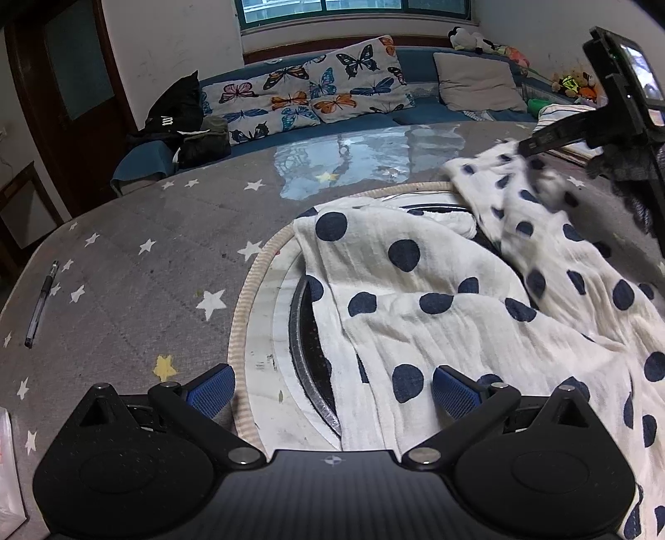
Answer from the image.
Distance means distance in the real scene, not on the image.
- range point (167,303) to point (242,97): 158.7 centimeters
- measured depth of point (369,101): 144.9 centimeters
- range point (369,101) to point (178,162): 103.6 centimeters
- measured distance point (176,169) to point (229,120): 42.7 centimeters
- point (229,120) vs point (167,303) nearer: Point (167,303)
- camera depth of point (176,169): 115.4 centimeters
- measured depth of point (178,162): 115.9 centimeters
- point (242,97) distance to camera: 136.1 centimeters
